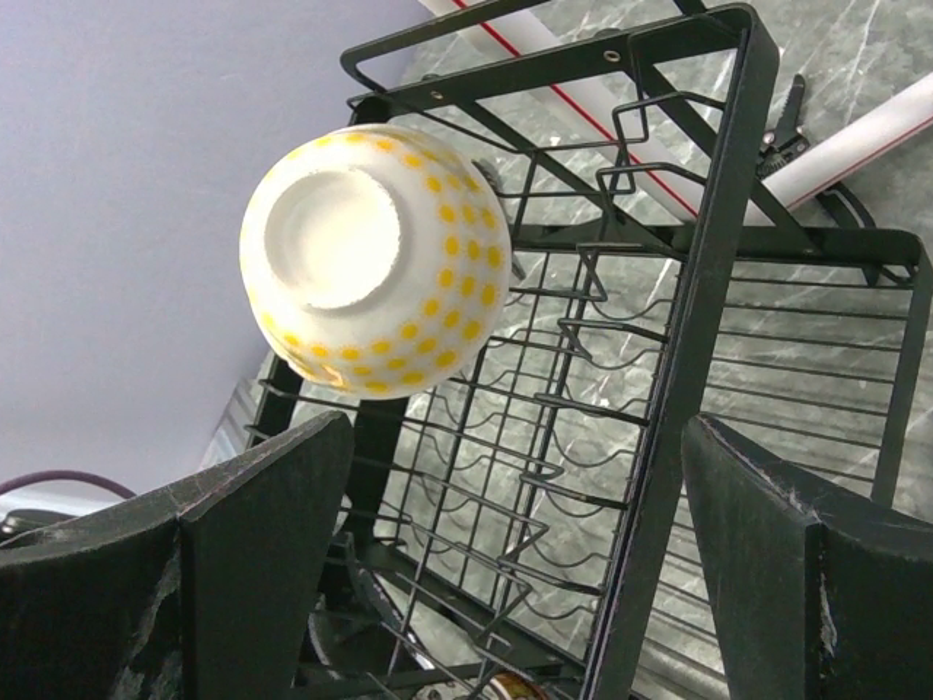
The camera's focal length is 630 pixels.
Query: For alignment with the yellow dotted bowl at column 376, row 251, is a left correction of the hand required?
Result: yes
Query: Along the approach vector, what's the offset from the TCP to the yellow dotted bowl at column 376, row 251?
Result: 9.2 centimeters
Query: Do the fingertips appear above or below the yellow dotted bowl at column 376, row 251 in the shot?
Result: below
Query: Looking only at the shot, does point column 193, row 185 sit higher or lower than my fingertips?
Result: higher
